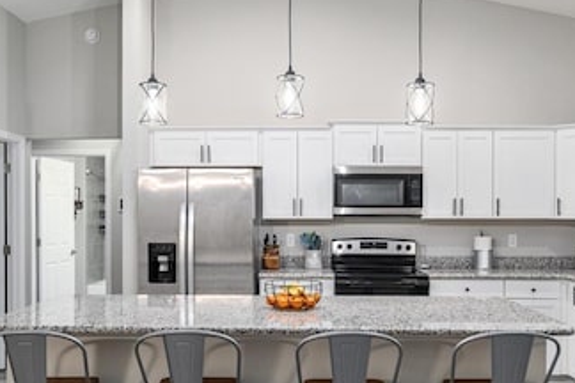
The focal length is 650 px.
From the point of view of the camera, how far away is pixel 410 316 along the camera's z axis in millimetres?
3096

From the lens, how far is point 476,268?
19.9 feet

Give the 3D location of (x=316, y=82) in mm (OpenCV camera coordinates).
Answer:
(279, -1029, 6258)

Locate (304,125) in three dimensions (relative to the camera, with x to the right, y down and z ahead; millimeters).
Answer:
(157, -607, 6052)

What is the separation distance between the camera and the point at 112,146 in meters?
6.15

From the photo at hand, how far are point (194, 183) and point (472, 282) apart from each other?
8.29 ft

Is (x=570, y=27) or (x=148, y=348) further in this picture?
(x=570, y=27)

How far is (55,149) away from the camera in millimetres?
6170

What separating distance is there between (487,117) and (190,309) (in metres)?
3.92

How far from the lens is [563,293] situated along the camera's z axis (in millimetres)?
5508

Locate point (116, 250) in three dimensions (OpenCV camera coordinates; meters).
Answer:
(-1.60, 0.56, 6.07)

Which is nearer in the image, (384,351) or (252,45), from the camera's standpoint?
(384,351)

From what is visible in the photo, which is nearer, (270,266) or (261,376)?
(261,376)

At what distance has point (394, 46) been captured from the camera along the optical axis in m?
6.27

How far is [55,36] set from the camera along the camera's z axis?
6175 millimetres

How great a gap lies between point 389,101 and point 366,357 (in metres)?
3.97

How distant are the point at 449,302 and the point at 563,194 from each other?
2.73 metres

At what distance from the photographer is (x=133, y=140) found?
5.63 metres

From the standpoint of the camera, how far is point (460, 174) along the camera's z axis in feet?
19.2

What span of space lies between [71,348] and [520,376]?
83.0 inches

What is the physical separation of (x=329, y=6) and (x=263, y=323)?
4143 millimetres
